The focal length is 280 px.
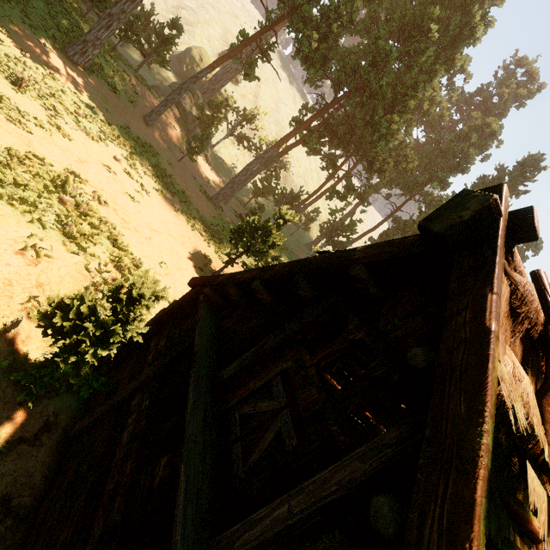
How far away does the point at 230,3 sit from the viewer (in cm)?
6769

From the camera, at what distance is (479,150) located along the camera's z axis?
36719 mm

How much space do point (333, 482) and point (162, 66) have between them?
3454 centimetres

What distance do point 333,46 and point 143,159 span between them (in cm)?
1639

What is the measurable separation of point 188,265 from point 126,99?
1523 centimetres

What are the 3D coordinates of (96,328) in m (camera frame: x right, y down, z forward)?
(-3.32, 1.00, 5.12)

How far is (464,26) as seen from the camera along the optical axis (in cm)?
2036

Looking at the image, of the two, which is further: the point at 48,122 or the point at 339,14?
the point at 339,14

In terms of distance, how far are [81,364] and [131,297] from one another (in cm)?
143

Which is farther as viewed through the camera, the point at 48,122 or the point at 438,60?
the point at 438,60

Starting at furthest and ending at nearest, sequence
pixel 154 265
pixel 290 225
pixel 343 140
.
pixel 290 225
pixel 343 140
pixel 154 265

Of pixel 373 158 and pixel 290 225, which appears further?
pixel 290 225

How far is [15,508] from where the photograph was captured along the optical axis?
446cm

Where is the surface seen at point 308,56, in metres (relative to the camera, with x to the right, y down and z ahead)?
(2.48, -16.42, 20.64)

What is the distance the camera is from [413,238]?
320cm

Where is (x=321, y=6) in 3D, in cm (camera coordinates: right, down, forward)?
(315, -1807, 1850)

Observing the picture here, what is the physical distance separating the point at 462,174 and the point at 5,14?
4458 centimetres

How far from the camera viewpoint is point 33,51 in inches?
544

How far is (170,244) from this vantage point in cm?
1358

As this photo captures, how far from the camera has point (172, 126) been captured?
25688 millimetres

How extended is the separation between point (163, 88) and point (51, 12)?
1501cm

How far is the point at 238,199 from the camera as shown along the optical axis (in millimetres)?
36281

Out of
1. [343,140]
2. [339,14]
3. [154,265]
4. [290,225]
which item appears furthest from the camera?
[290,225]
